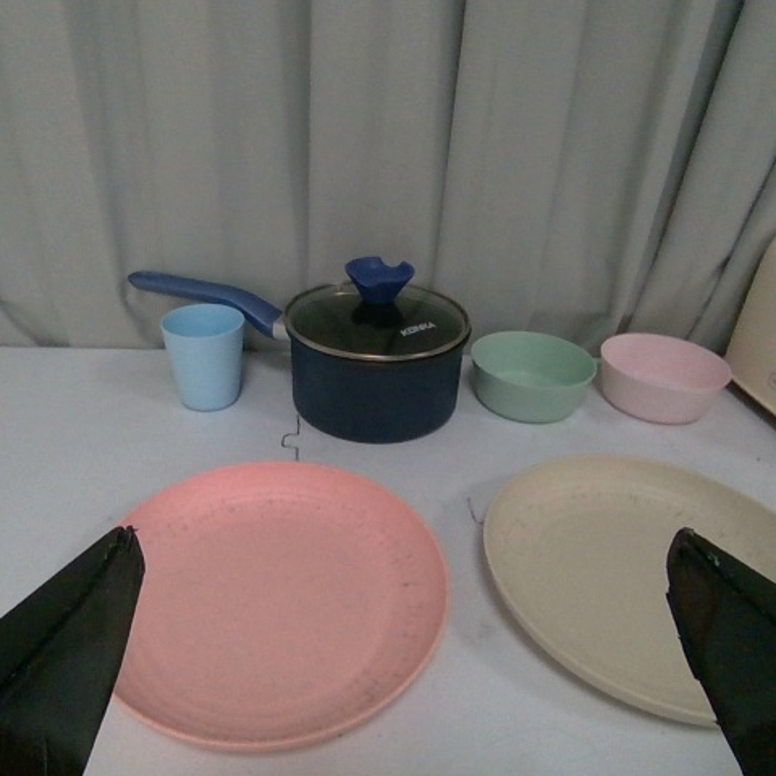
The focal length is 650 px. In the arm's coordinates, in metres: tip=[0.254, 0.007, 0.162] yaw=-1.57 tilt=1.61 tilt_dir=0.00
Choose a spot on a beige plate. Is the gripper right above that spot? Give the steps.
Beige plate: pixel (624, 573)
Spot straight below the gripper: below the image
Gap right in the image ≈ 0.202 m
Gap up in the image ≈ 0.253 m
Image right, in the arm's axes = (cos(yaw), sin(yaw)) = (cos(-1.57), sin(-1.57)) = (0.001, -1.000)
Image up, in the arm's axes = (-sin(yaw), cos(yaw)) = (1.000, 0.001)
Move = gap right * image right + gap up * image up = 0.202 * (0.001, -1.000) + 0.253 * (1.000, 0.001) = (0.253, -0.202) m
Goal = tip + move = (0.254, 0.007) + (0.253, -0.202) = (0.507, -0.195) m
Length of the move = sqrt(0.253^2 + (-0.202)^2) = 0.324 m
Lined up (within 0.02 m)? 0.324 >= 0.02, so no
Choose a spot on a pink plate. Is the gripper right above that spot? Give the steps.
Pink plate: pixel (277, 600)
Spot straight below the gripper: below the image
Gap right in the image ≈ -0.035 m
Gap up in the image ≈ 0.229 m
Image right, in the arm's axes = (cos(yaw), sin(yaw)) = (cos(-1.57), sin(-1.57)) = (0.001, -1.000)
Image up, in the arm's axes = (-sin(yaw), cos(yaw)) = (1.000, 0.001)
Move = gap right * image right + gap up * image up = -0.035 * (0.001, -1.000) + 0.229 * (1.000, 0.001) = (0.229, 0.035) m
Goal = tip + move = (0.254, 0.007) + (0.229, 0.035) = (0.483, 0.042) m
Length of the move = sqrt(0.229^2 + 0.035^2) = 0.232 m
Lined up (within 0.02 m)? 0.232 >= 0.02, so no
